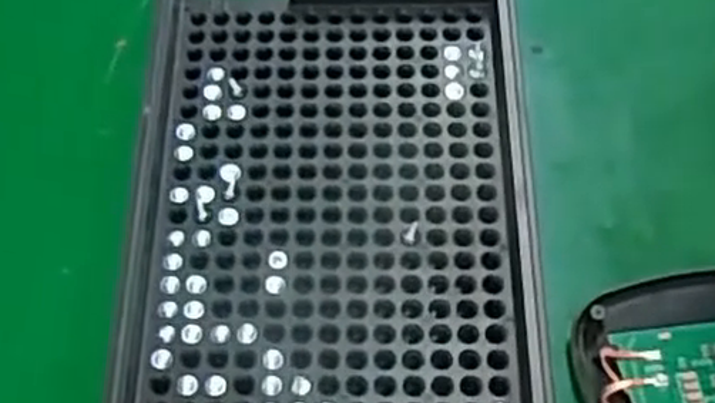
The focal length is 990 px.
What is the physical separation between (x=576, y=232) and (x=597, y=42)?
0.063 m

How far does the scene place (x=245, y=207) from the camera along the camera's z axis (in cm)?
23.2

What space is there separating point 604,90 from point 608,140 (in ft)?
0.053

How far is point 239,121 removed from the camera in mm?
245

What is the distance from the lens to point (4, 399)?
0.231 meters

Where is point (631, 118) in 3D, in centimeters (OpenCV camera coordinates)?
(7.2, -2.1, 26.4)

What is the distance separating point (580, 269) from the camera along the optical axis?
0.237 metres

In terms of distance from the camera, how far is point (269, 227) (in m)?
0.229

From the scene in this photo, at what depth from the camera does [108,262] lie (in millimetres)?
244

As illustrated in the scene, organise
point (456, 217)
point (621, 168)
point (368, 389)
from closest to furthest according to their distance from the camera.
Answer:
point (368, 389)
point (456, 217)
point (621, 168)

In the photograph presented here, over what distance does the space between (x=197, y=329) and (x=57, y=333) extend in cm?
4.5

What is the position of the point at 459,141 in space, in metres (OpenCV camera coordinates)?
(0.024, -0.014, 0.241)

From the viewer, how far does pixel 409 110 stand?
0.246 m

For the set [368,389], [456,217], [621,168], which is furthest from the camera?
[621,168]

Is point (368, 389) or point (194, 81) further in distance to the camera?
point (194, 81)

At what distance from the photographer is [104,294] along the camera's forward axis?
24.1 cm

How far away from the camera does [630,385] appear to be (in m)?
0.218

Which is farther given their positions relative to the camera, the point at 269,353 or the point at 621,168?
the point at 621,168

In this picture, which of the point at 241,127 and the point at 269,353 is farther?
the point at 241,127

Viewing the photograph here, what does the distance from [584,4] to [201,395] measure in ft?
0.514

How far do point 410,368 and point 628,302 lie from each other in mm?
56

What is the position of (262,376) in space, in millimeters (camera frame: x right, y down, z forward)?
(-20, 37, 210)

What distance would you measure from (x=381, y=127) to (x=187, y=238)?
0.178 feet
